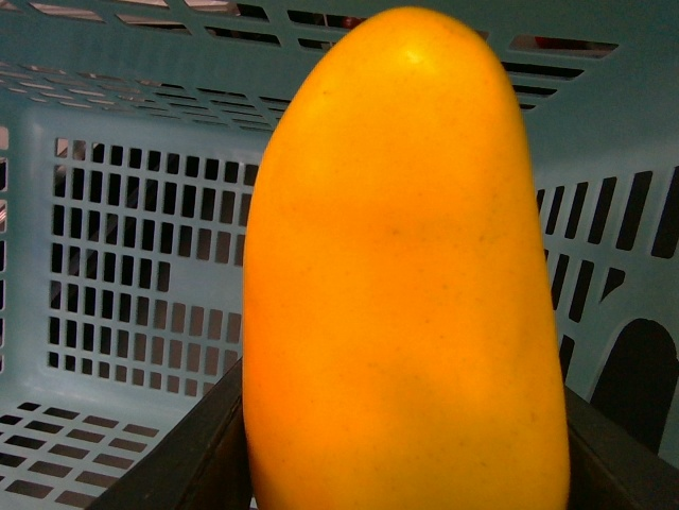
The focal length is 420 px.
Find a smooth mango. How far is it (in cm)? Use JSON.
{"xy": [401, 376], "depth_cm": 6.2}
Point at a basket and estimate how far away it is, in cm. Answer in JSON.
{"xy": [142, 106], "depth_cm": 25.6}
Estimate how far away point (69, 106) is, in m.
0.281
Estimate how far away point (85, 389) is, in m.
0.328
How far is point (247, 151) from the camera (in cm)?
29.1
